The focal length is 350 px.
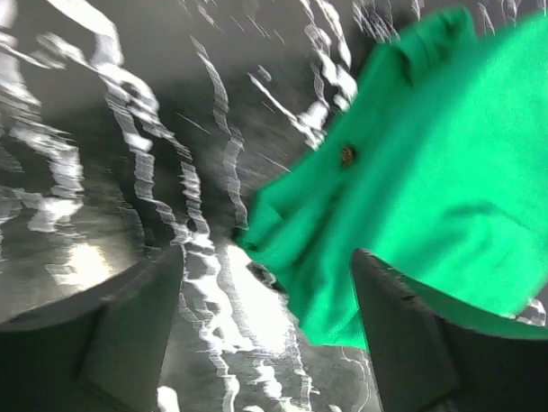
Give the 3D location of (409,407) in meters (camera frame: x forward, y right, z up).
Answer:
(0.090, 0.035, -0.053)

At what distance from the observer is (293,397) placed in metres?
0.26

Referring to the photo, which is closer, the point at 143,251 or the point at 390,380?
the point at 390,380

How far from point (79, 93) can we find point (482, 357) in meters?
0.21

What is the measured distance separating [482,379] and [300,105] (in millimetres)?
200

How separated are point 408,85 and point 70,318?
0.25 m

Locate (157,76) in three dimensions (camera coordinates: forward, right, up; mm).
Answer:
(205, -68, 76)

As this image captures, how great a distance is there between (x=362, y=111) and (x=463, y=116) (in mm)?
66

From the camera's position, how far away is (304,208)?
0.740 feet

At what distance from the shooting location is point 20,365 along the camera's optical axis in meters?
0.05

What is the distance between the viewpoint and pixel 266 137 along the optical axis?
0.754ft

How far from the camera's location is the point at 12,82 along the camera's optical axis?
0.18 metres

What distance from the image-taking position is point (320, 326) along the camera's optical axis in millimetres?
208

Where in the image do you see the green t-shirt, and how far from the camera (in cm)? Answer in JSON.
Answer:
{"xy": [434, 190], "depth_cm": 24.2}

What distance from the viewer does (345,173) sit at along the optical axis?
0.785 feet

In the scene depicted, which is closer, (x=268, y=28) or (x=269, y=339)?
(x=268, y=28)

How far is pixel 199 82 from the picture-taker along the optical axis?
0.21 metres

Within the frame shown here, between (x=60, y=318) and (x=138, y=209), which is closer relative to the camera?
(x=60, y=318)
